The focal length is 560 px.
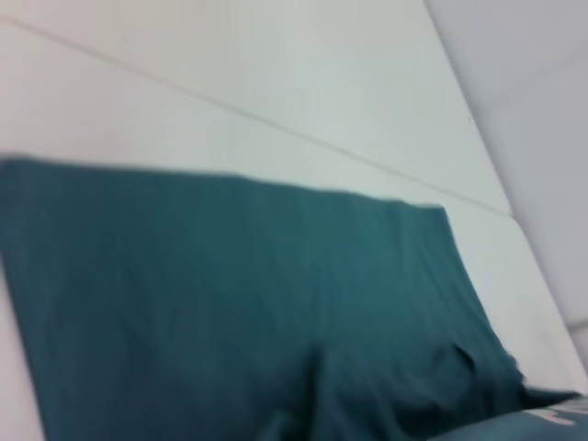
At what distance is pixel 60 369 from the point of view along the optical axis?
0.265m

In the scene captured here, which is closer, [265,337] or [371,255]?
[265,337]

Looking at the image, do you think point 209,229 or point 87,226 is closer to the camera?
point 87,226

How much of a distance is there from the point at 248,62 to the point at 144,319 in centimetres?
28.9

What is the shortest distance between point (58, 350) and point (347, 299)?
248 millimetres

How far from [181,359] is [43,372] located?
0.075m

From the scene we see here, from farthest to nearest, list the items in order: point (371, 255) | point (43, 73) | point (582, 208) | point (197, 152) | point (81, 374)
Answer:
point (582, 208) > point (371, 255) > point (197, 152) > point (43, 73) > point (81, 374)

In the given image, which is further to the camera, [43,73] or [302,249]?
[302,249]

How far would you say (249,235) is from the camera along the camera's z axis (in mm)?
402

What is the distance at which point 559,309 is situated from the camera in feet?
2.828

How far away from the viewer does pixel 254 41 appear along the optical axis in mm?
535

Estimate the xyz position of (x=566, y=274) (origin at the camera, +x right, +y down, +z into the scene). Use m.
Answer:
(0.425, 0.076, 0.862)

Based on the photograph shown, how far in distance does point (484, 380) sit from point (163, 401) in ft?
1.259

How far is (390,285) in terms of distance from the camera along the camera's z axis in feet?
1.703

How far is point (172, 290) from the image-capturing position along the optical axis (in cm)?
32.9

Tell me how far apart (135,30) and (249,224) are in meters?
0.165

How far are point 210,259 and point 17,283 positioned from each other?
12.3cm

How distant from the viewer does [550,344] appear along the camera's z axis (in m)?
0.771

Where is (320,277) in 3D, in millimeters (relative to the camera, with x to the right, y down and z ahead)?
(26, 43, 444)

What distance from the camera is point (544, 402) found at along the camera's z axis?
608 mm

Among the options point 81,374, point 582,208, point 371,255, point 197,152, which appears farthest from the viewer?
point 582,208

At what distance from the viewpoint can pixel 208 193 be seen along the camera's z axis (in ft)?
1.280

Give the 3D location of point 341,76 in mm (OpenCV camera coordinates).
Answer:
(62, -172, 651)
